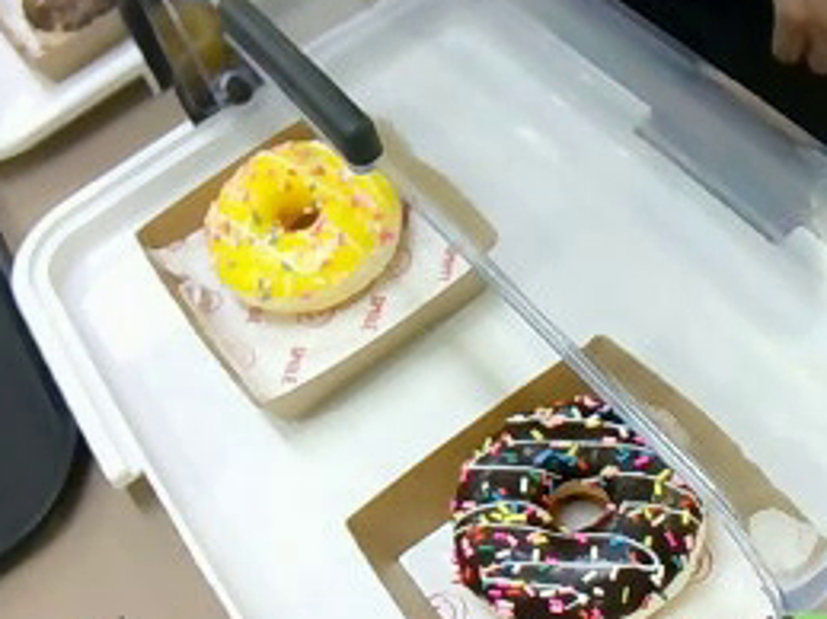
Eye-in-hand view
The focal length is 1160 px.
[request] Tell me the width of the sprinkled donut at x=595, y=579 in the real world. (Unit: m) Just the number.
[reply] 0.088
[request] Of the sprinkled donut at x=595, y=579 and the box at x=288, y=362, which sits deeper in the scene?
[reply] box
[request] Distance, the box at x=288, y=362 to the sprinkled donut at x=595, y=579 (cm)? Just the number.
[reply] 18.4
